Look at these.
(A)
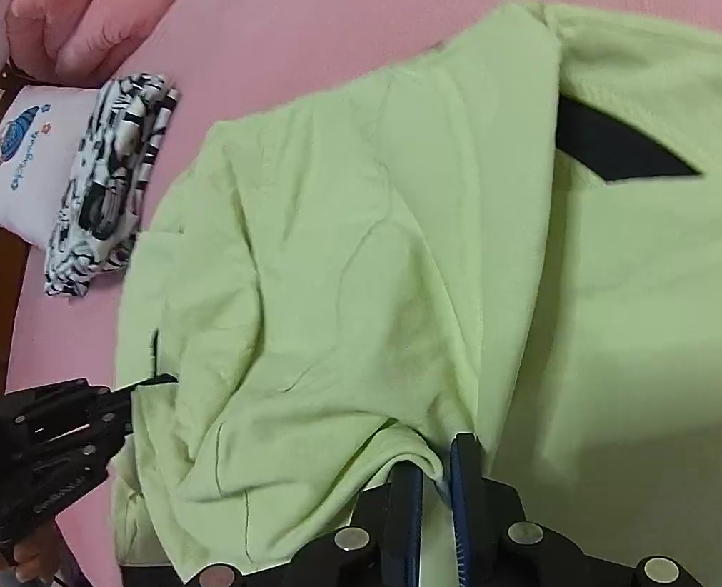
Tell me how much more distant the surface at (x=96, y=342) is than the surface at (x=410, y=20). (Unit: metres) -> 0.257 m.
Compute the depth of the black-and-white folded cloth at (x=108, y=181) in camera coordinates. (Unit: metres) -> 0.458 m.
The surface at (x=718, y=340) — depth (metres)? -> 0.116 m.
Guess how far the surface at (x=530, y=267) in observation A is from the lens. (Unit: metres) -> 0.146 m.
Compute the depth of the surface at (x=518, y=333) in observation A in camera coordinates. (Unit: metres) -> 0.145 m.
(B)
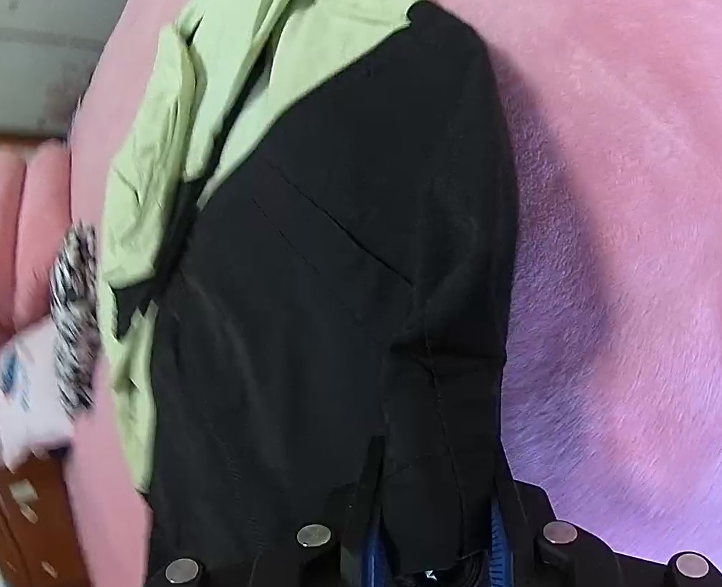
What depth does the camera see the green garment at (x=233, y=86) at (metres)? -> 0.284 m.
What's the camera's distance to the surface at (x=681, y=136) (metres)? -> 0.113 m.
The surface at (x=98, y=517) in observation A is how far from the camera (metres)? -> 0.444 m.
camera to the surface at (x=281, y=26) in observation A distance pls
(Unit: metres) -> 0.360 m.
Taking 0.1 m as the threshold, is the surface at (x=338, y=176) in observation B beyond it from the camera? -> Yes.
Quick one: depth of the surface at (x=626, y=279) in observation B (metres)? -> 0.127 m.
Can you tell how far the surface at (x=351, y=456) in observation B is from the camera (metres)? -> 0.205 m.
